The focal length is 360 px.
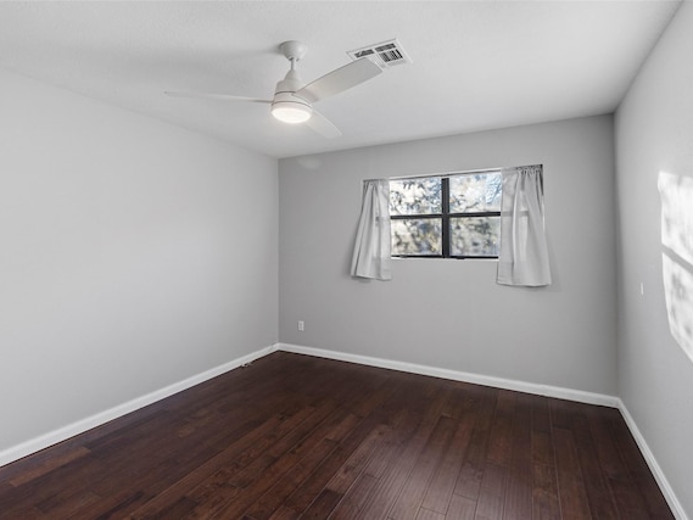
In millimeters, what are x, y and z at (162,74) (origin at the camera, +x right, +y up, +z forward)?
(-1215, 1223, 2374)

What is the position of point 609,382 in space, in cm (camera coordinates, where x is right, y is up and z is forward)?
(227, -106, 313)

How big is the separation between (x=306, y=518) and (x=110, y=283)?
228 cm

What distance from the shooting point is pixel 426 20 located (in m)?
1.82

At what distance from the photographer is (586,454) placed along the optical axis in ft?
7.85

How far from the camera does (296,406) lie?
3129 millimetres

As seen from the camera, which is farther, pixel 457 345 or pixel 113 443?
pixel 457 345

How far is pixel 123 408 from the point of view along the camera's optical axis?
117 inches

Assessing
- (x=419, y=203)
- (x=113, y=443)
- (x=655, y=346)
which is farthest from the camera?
(x=419, y=203)

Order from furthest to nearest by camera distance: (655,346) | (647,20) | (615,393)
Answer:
(615,393), (655,346), (647,20)

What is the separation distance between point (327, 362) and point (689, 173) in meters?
3.58

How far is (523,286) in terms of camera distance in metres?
3.42

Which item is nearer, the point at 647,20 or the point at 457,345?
the point at 647,20

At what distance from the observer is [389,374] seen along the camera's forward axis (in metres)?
3.89

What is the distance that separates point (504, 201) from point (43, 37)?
3.57 meters

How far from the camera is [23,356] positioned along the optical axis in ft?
7.84

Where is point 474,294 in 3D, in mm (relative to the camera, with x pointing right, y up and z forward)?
(1281, -341, 3620)

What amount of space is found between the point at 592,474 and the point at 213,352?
334cm

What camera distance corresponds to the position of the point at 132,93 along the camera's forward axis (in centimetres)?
266

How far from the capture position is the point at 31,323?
242 centimetres

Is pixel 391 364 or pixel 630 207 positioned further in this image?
pixel 391 364

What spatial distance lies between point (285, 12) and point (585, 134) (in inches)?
109

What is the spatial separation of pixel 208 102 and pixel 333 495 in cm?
287
